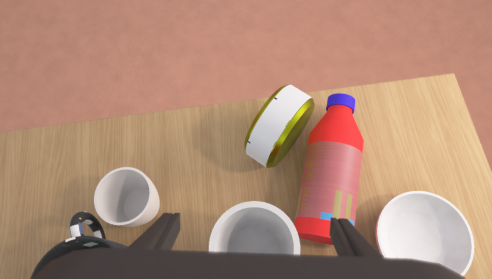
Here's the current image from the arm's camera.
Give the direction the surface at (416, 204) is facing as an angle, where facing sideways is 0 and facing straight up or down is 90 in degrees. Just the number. 44
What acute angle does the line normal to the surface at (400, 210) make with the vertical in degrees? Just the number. 37
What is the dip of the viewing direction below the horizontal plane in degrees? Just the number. 69
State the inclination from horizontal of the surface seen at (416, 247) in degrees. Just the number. 0
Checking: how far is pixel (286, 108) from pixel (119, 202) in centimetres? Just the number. 20
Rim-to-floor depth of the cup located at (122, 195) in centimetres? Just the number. 5
